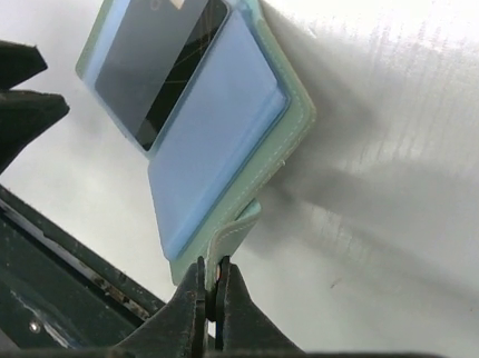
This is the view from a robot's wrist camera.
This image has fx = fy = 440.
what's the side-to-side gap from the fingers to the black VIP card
Left by 2.1 cm
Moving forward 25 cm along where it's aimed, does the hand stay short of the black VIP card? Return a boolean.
False
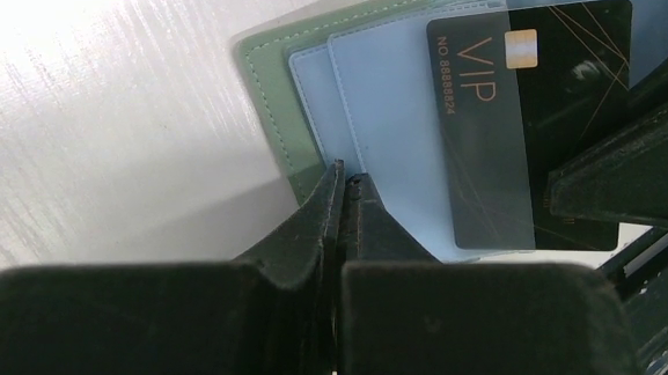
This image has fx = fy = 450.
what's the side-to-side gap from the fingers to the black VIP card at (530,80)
Right by 5.2 cm
